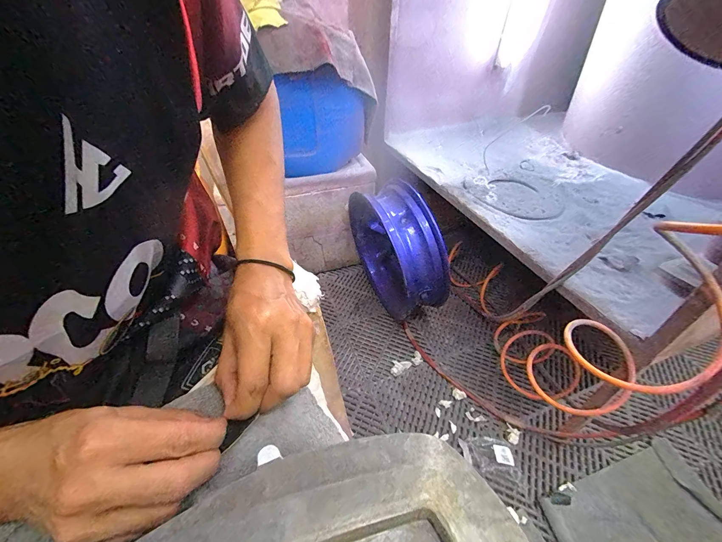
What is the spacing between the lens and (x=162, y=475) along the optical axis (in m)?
0.178

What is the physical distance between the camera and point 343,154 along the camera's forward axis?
83.6 cm

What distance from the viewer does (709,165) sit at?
23.57 inches

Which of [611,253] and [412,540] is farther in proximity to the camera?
[611,253]

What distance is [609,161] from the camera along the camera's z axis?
1.030m

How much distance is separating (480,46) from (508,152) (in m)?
0.369

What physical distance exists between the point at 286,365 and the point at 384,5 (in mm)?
1020

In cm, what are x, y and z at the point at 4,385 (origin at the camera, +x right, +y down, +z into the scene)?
(-22.3, 7.2, 19.3)

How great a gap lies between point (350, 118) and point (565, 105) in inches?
35.15

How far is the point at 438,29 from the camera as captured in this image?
0.951m

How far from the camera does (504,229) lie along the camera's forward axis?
65.1cm

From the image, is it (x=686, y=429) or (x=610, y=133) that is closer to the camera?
(x=686, y=429)

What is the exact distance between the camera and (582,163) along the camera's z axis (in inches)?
38.08

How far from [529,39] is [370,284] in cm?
100.6

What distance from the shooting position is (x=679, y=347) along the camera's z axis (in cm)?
43.8

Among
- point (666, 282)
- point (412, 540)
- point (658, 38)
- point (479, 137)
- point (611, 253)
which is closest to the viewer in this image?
point (412, 540)

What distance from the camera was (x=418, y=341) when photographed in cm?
84.7

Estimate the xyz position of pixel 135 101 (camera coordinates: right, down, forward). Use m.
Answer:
(-0.157, -0.118, 0.215)

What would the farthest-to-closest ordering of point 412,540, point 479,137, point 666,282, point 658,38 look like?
point 479,137 → point 658,38 → point 666,282 → point 412,540

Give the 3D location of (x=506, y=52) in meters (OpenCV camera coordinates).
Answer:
(0.496, -0.746, 1.057)

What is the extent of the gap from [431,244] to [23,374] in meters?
0.617

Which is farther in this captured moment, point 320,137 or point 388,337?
point 388,337

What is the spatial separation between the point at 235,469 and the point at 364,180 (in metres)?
0.746
